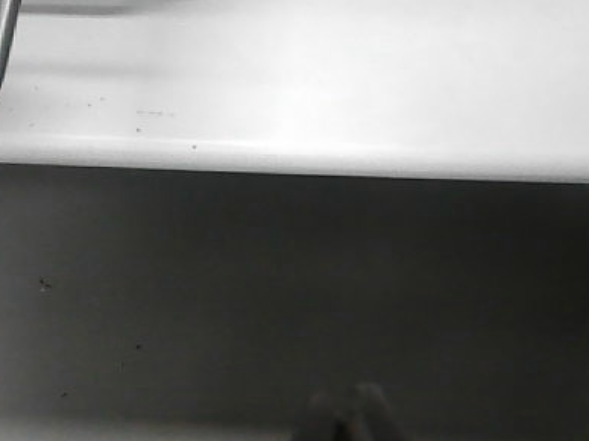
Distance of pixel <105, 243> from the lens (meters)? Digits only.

1.234

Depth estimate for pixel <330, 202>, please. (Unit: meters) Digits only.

1.211

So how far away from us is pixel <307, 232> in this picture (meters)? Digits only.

1.197

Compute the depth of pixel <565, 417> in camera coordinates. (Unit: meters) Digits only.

1.044

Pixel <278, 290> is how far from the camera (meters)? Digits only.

1.170

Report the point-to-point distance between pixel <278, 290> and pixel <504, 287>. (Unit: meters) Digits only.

0.350

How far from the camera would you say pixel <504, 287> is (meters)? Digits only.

1.128

